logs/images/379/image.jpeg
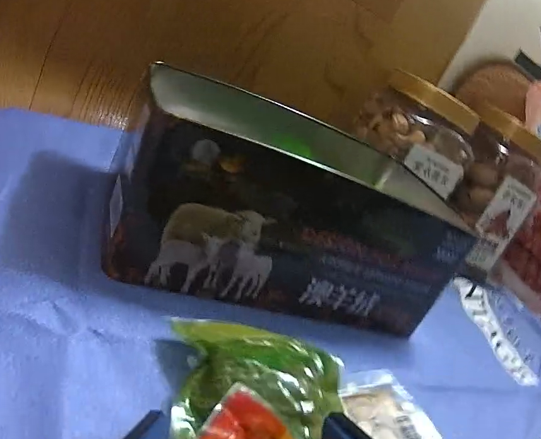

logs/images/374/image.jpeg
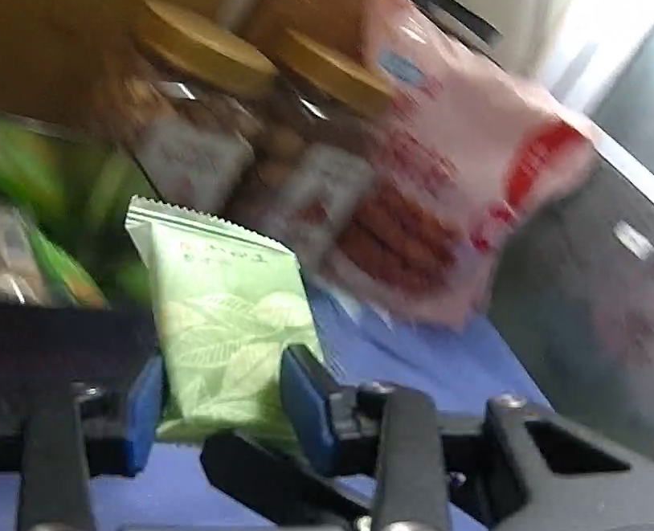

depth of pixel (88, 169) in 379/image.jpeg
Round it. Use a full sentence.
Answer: Pixel (88, 169) in 379/image.jpeg is at a depth of 28 centimetres.
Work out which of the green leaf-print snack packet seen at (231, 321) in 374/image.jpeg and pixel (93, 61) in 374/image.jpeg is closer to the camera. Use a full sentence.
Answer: Between the green leaf-print snack packet seen at (231, 321) in 374/image.jpeg and pixel (93, 61) in 374/image.jpeg, the lens is nearest to the green leaf-print snack packet seen at (231, 321) in 374/image.jpeg.
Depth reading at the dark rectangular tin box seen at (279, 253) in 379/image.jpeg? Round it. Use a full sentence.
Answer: As far as I can tell, the dark rectangular tin box seen at (279, 253) in 379/image.jpeg is 23 centimetres from the camera.
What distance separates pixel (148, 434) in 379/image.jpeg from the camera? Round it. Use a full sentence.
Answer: From the lens, pixel (148, 434) in 379/image.jpeg is about 10 centimetres away.
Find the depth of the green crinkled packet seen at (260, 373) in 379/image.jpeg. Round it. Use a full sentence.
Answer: The distance from the camera to the green crinkled packet seen at (260, 373) in 379/image.jpeg is 17 centimetres.
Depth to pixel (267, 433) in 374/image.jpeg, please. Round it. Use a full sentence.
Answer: The depth of pixel (267, 433) in 374/image.jpeg is 14 centimetres.
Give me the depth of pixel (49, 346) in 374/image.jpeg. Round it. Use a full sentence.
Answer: The camera is separated from pixel (49, 346) in 374/image.jpeg by 20 centimetres.
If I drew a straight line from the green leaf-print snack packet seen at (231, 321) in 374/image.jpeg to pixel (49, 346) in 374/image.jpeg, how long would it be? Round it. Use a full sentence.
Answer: The green leaf-print snack packet seen at (231, 321) in 374/image.jpeg and pixel (49, 346) in 374/image.jpeg sit about 8 centimetres from each other.
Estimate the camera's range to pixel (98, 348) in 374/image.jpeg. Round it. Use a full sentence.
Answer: The camera sees pixel (98, 348) in 374/image.jpeg at a depth of 21 centimetres.
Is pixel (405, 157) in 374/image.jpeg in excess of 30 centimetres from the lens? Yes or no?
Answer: yes
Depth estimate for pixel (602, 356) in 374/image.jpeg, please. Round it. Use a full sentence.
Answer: The distance from the camera to pixel (602, 356) in 374/image.jpeg comes out to 62 centimetres.
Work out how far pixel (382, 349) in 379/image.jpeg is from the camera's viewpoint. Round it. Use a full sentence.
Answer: The camera sees pixel (382, 349) in 379/image.jpeg at a depth of 27 centimetres.
